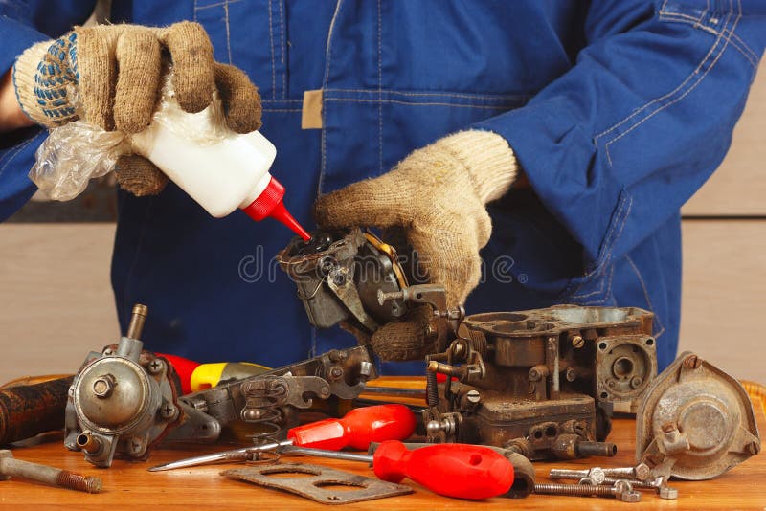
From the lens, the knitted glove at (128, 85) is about 88.6 cm away.
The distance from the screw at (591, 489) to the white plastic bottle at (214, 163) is 32.7 cm.
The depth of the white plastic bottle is 91.1 cm.
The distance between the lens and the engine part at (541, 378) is 83.6 cm.
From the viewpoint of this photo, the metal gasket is 79.5 cm away.
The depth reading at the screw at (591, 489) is 77.5 cm.
